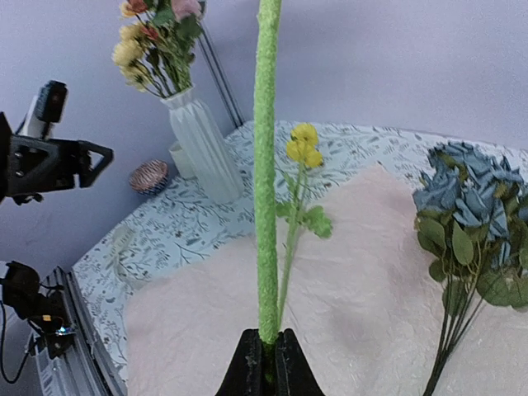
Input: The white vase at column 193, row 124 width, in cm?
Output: 7.3 cm
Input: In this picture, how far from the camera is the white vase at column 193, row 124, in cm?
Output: 46.5 cm
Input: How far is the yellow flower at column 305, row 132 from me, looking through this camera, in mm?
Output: 501 mm
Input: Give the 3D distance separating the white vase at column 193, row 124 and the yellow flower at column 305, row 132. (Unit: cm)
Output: 20.2 cm
